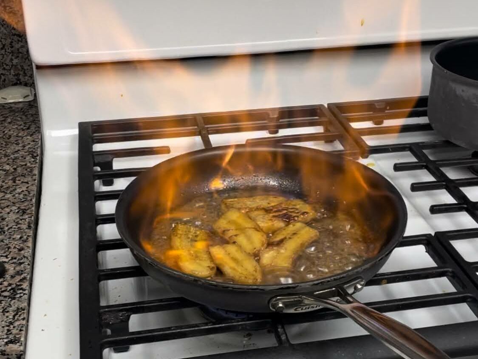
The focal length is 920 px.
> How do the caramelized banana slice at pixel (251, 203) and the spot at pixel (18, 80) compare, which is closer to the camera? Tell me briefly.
The caramelized banana slice at pixel (251, 203) sits closer.
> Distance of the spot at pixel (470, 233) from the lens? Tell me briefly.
Close to 91.4 cm.
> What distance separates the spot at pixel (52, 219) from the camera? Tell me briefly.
I'd say 97.6 cm.
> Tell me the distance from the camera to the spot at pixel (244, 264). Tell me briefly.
Estimated at 84.9 cm.
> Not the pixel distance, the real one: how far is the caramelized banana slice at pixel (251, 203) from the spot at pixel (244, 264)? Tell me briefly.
Around 13.4 cm.
